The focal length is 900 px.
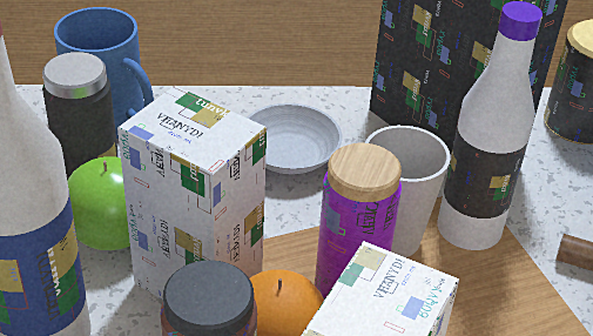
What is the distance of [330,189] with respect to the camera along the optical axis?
0.689 metres

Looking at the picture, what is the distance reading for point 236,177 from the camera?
65.7 cm

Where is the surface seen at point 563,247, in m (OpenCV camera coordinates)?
(0.235, 0.070, 0.798)

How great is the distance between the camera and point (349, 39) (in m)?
2.639

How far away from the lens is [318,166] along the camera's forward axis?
2.832 feet

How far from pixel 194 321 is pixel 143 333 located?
0.590 feet

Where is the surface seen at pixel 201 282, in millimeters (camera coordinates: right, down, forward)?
(-62, 75, 591)

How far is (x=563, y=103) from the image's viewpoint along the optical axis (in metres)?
0.924

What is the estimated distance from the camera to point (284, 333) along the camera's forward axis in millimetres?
666

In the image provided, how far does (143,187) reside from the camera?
2.234 ft

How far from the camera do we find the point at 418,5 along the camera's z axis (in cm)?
84.4

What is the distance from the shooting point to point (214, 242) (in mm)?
668

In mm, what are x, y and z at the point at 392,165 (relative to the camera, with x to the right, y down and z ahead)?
(73, -2, 687)
